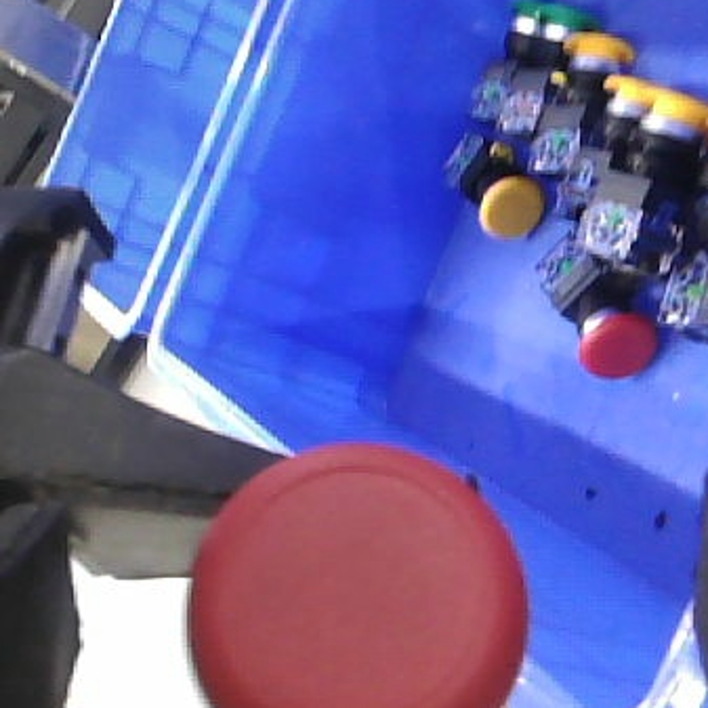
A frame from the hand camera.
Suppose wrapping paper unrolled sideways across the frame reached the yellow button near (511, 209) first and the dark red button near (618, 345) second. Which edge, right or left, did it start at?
left

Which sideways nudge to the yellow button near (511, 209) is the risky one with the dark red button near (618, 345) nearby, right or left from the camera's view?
right

